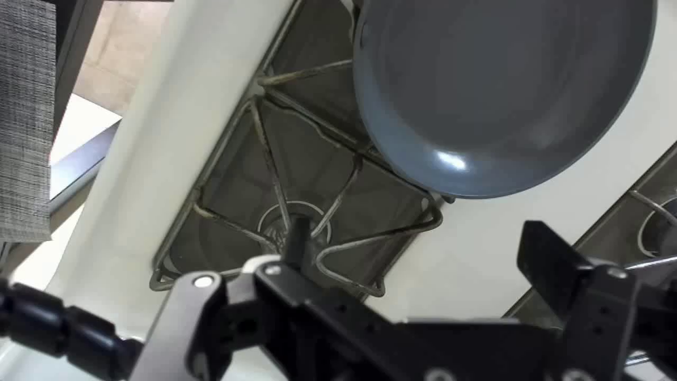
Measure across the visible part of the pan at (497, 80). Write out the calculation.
True size ≈ 19.2 cm
Edge pixels: (357, 99), (628, 99)
Size in pixels = 628 - 357 = 271 px
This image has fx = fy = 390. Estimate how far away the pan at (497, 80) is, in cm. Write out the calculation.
Depth = focal length * true size / size in pixels = 390 * 19.2 / 271 = 27.6 cm
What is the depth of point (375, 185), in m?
0.389
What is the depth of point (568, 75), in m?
0.293
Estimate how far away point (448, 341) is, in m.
0.088
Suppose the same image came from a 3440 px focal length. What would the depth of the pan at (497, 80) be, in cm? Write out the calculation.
Depth = focal length * true size / size in pixels = 3440 * 19.2 / 271 = 243.7 cm
